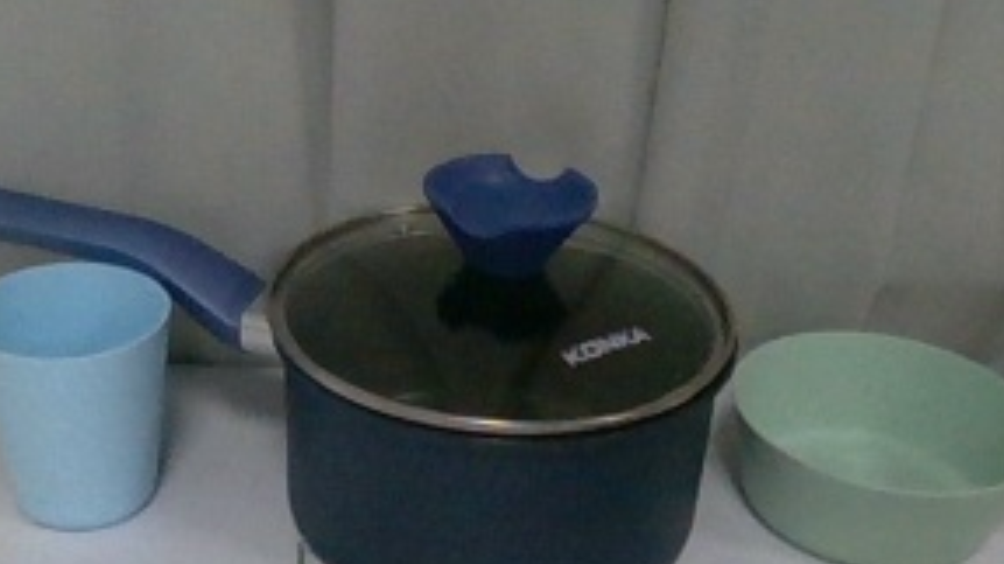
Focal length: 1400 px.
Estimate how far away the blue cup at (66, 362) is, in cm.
54.3
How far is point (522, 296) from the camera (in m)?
0.510
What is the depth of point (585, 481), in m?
0.460
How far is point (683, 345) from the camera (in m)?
0.486
